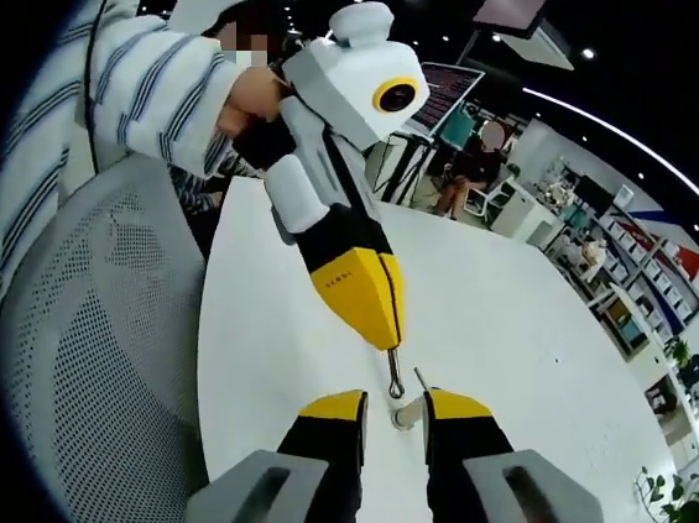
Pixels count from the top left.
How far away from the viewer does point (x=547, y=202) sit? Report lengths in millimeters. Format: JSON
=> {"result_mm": 3368}
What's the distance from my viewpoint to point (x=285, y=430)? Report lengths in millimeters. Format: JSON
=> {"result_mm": 190}
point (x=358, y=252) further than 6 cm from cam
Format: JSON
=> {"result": true}
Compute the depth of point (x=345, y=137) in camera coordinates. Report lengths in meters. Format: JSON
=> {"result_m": 0.161}
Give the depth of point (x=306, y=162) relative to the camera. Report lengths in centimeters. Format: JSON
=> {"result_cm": 10.5}
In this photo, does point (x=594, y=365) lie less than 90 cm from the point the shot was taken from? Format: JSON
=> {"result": true}
